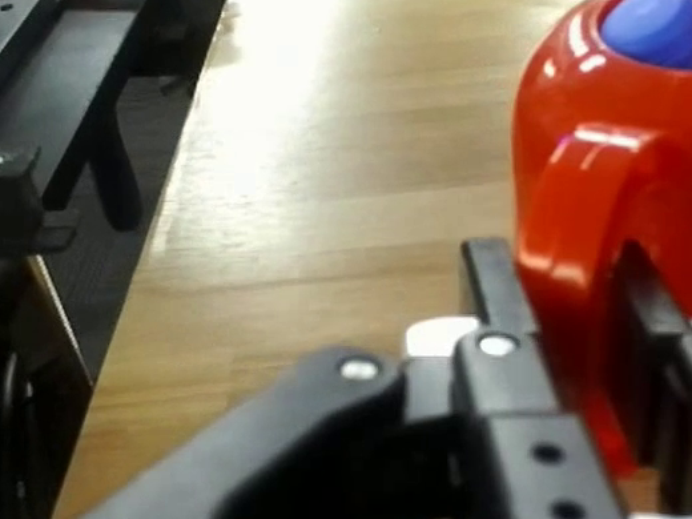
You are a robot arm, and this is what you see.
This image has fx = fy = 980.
From where the camera stands, is pixel <586, 507> or pixel <155, 294> closer?
Should be pixel <586, 507>.

From where the camera stands, is pixel <642, 57> or pixel <277, 284> closer?
Should be pixel <642, 57>.

From where the camera stands, is pixel <414, 221> or pixel <165, 443> closer?
Should be pixel <165, 443>.

Give me the depth of pixel <466, 200>.
Roughly 30.4 centimeters from the viewpoint.

Tell me the distance between pixel <165, 443> and pixel <586, 507>.
Roughly 16.8 centimeters in a straight line.

what is distance between pixel <414, 221> and pixel <642, 57>
Roughly 11.9 centimeters.

